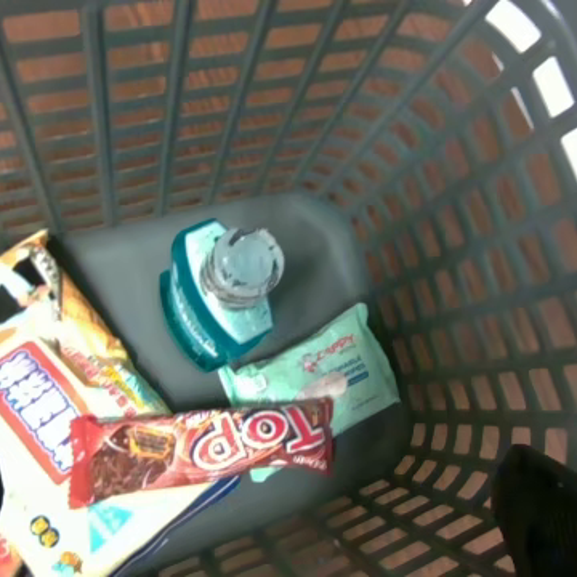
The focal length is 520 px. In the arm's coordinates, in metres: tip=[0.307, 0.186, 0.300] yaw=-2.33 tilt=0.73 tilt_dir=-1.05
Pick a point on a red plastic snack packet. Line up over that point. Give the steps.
Red plastic snack packet: at (138, 454)
Going straight down, the gripper lands at: (145, 433)
Offset right in the picture ≈ -0.004 m
Offset up in the picture ≈ -0.012 m
Picture right, in the arm's axes = (cos(yaw), sin(yaw)) = (cos(-2.33), sin(-2.33)) = (-0.688, -0.725)
Picture up, in the arm's axes = (-sin(yaw), cos(yaw)) = (0.725, -0.688)
Move = offset right · picture right + offset up · picture up = -0.004 · (-0.688, -0.725) + (-0.012) · (0.725, -0.688) = (-0.006, 0.011) m
Goal = tip + move = (0.307, 0.186) + (-0.006, 0.011) = (0.301, 0.197) m
Length of the move = √((-0.006)² + 0.011²) = 0.013 m
Lined up before the move (within 0.02 m)? 0.013 < 0.02, so yes
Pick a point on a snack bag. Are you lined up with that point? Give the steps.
Snack bag: at (334, 367)
Going straight down, the gripper lands at: (145, 433)
Offset right in the picture ≈ 0.133 m
Offset up in the picture ≈ 0.046 m
Picture right, in the arm's axes = (cos(yaw), sin(yaw)) = (cos(-2.33), sin(-2.33)) = (-0.688, -0.725)
Picture up, in the arm's axes = (-sin(yaw), cos(yaw)) = (0.725, -0.688)
Move = offset right · picture right + offset up · picture up = 0.133 · (-0.688, -0.725) + 0.046 · (0.725, -0.688) = (-0.058, -0.128) m
Goal = tip + move = (0.307, 0.186) + (-0.058, -0.128) = (0.249, 0.058) m
Length of the move = √((-0.058)² + (-0.128)²) = 0.141 m
Lined up (within 0.02 m)? 0.141 ≥ 0.02, so no
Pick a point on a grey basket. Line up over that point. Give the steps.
Grey basket: at (484, 151)
Going straight down, the gripper lands at: (145, 433)
Offset right in the picture ≈ 0.165 m
Offset up in the picture ≈ 0.151 m
Picture right, in the arm's axes = (cos(yaw), sin(yaw)) = (cos(-2.33), sin(-2.33)) = (-0.688, -0.725)
Picture up, in the arm's axes = (-sin(yaw), cos(yaw)) = (0.725, -0.688)
Move = offset right · picture right + offset up · picture up = 0.165 · (-0.688, -0.725) + 0.151 · (0.725, -0.688) = (-0.004, -0.224) m
Goal = tip + move = (0.307, 0.186) + (-0.004, -0.224) = (0.303, -0.038) m
Length of the move = √((-0.004)² + (-0.224)²) = 0.224 m
Lined up before the move (within 0.02 m)? 0.224 ≥ 0.02, so no
